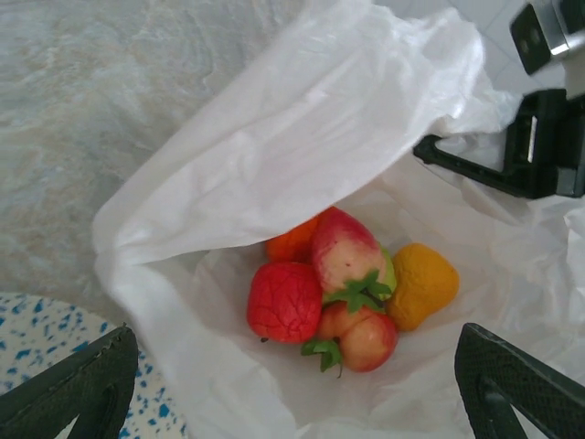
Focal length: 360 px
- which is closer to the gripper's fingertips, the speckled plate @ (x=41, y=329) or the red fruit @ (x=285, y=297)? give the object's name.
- The red fruit.
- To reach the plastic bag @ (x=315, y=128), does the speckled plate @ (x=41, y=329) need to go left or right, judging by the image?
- Right.
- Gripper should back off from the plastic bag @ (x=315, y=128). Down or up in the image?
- Down.
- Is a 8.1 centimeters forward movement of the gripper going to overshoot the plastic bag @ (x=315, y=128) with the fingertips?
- Yes.
